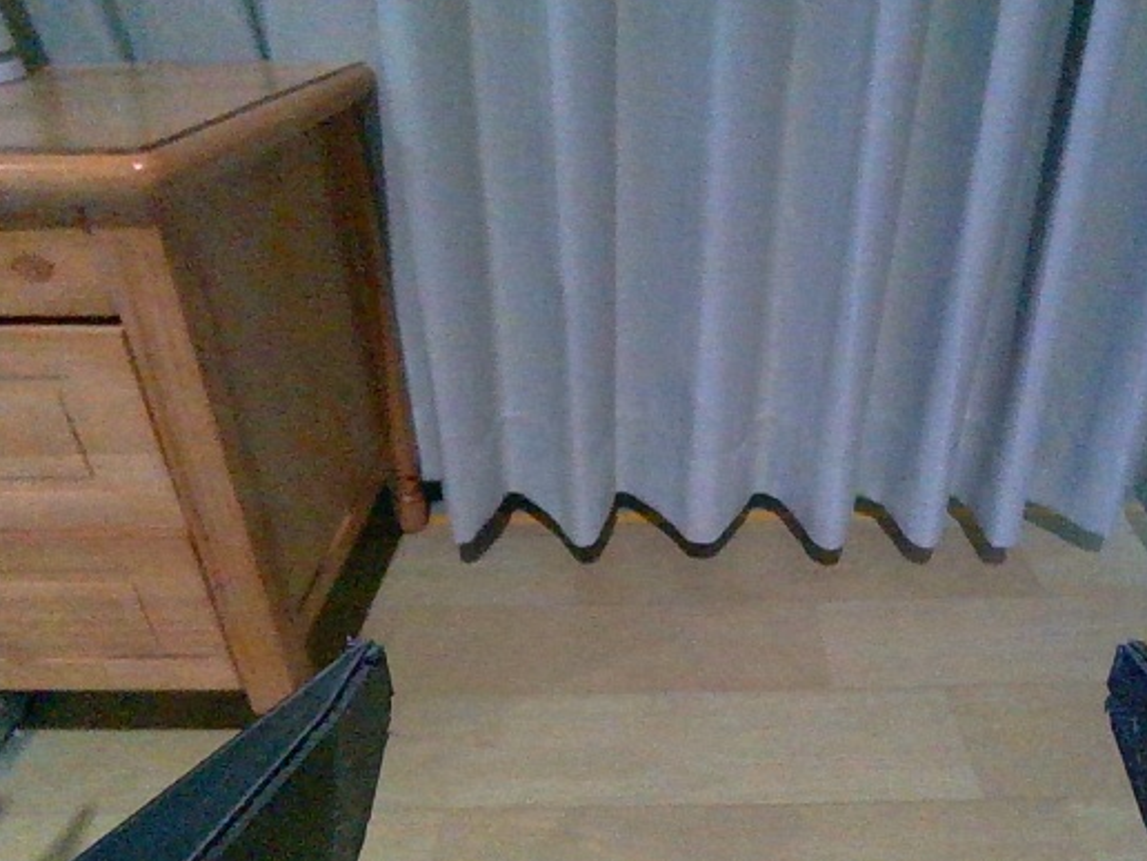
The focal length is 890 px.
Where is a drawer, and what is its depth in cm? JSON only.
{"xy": [16, 272], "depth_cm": 49.7}
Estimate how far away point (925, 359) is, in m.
0.851
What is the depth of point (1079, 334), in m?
0.859
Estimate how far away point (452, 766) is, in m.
0.780
